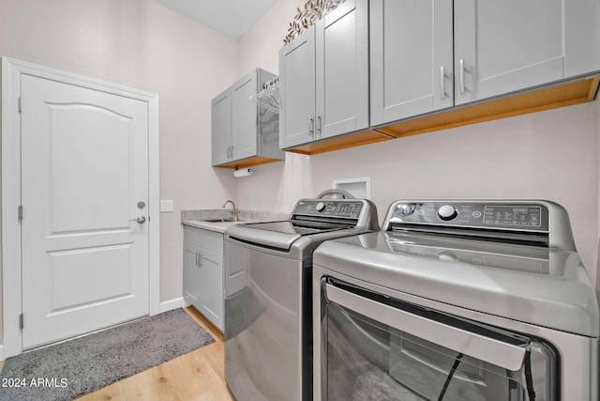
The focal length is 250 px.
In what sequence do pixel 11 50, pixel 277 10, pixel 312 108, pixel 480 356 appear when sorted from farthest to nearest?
pixel 277 10 > pixel 11 50 > pixel 312 108 > pixel 480 356

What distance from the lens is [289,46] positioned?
170cm

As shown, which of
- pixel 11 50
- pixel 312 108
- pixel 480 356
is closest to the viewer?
pixel 480 356

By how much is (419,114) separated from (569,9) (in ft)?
1.61

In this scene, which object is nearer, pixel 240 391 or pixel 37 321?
pixel 240 391

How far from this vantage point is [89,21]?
2.12 metres

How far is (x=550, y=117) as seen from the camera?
3.42 ft

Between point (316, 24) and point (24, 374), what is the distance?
2.88 m

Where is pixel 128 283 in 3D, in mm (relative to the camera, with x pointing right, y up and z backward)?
(-1586, -765, -2303)

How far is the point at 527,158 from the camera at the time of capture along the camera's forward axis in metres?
1.09

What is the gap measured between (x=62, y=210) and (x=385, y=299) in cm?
252

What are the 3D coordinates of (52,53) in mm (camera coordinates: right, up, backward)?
(-1967, 1160, -1971)

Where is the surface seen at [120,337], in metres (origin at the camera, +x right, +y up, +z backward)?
(-1.46, -1.11, -2.02)

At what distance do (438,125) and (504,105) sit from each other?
0.30 metres

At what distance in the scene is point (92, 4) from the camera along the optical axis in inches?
84.0

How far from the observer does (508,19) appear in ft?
2.83

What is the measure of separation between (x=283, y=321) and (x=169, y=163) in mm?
2192

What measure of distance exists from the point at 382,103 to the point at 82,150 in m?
2.39

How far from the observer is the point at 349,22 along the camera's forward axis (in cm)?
133

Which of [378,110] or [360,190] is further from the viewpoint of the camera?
[360,190]

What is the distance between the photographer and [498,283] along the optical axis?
20.5 inches

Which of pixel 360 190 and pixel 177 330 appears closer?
pixel 360 190

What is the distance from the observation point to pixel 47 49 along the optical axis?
1.95 metres
